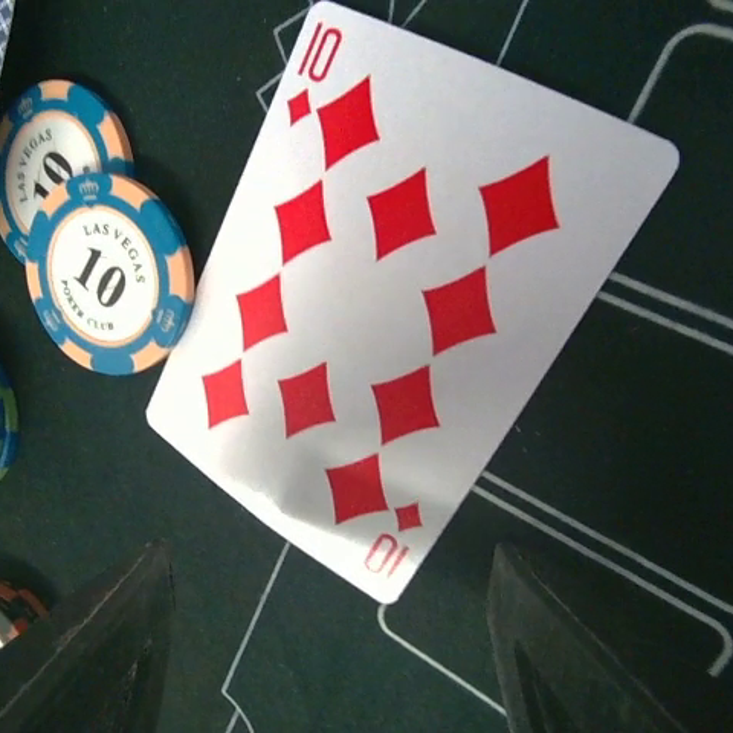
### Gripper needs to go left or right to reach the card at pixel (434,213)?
right

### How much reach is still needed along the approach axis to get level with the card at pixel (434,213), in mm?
23

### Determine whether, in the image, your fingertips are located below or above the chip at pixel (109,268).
below

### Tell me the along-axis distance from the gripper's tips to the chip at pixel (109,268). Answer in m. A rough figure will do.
0.04

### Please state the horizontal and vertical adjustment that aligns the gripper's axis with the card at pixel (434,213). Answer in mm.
right by 15 / up by 53

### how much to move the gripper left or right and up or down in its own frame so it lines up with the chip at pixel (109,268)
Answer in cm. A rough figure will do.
left by 4 / up by 4

